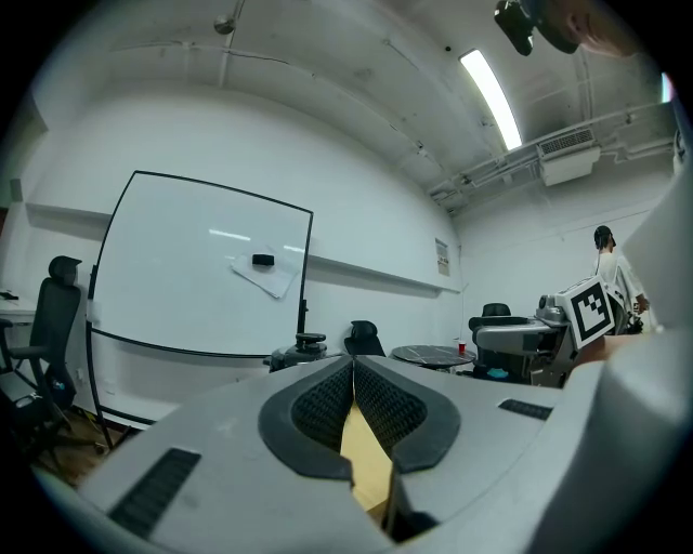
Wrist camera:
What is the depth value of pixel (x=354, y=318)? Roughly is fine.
Looks like 141 centimeters.
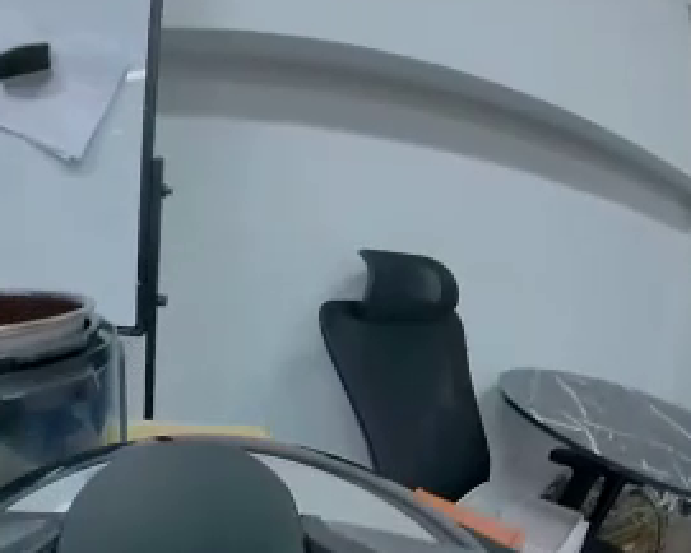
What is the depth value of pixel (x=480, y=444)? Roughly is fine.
Looks like 101 centimeters.
